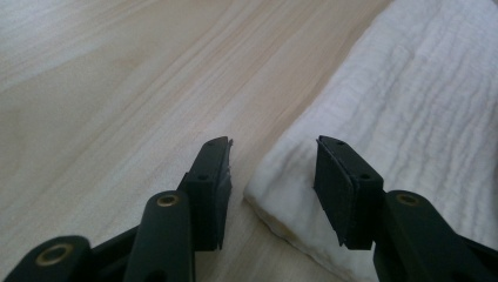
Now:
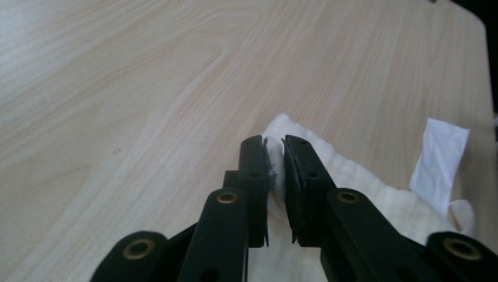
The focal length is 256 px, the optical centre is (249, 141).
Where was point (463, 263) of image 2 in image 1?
on the gripper
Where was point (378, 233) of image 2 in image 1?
on the gripper
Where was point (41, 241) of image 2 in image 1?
[209, 30]
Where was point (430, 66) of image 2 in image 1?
out of view
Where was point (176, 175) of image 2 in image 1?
[289, 14]
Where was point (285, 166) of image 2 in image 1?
on the gripper
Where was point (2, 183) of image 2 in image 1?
out of view
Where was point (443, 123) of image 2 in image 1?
out of view
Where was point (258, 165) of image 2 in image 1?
on the gripper
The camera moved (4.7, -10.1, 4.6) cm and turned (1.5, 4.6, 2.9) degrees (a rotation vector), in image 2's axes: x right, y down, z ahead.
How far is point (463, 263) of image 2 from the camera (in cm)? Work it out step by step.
In image 1: it moves with the camera, so can't triangulate
Estimated depth ~ 5.2 cm
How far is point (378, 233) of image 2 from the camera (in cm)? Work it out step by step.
In image 1: it moves with the camera, so can't triangulate
Estimated depth ~ 5.7 cm
